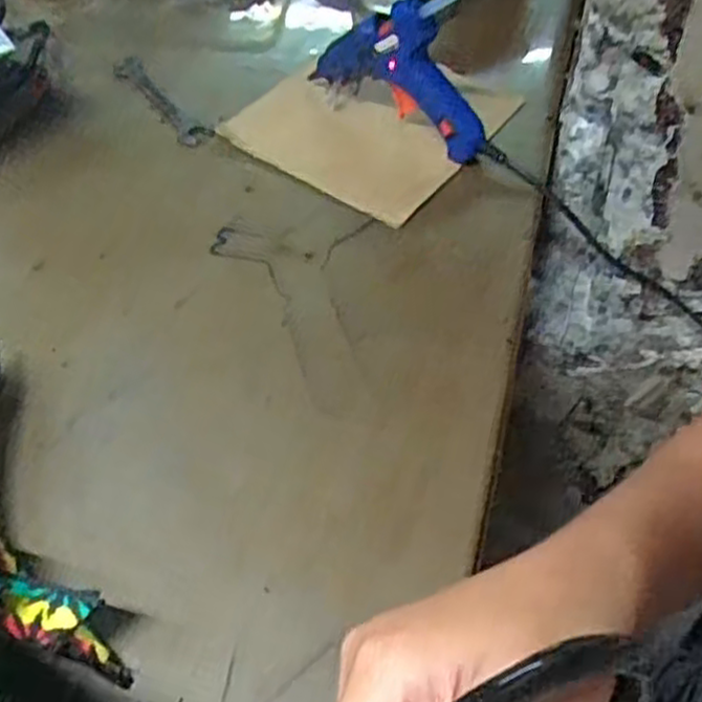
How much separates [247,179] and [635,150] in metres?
0.252

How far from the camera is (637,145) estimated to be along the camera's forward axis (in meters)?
0.467

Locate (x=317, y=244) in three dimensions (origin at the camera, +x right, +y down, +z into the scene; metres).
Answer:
(-0.021, -0.066, 0.489)

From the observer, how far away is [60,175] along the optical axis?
538mm

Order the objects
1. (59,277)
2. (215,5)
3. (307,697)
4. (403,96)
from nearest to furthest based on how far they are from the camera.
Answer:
(307,697)
(59,277)
(403,96)
(215,5)

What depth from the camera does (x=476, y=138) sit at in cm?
51.3

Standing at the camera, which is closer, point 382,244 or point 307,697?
point 307,697

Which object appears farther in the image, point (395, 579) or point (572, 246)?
point (572, 246)

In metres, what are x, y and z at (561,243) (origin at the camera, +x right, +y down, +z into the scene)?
(0.155, -0.079, 0.578)

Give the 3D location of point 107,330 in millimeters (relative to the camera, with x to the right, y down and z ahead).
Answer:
(-140, -12, 455)

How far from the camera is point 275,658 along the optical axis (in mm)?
339

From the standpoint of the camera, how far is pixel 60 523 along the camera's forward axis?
1.246ft

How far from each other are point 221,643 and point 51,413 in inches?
6.10

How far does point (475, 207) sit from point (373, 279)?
86mm

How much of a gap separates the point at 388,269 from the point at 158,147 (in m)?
0.209

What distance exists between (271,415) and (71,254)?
186 millimetres

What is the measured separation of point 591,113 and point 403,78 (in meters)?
0.125

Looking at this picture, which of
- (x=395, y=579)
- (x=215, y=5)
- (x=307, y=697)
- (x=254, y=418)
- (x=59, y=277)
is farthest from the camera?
(x=215, y=5)

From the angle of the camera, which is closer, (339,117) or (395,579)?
(395,579)

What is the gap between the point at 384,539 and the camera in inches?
14.84

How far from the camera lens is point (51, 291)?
0.476 meters

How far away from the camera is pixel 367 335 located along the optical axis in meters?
0.453

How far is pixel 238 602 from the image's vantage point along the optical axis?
1.163 feet
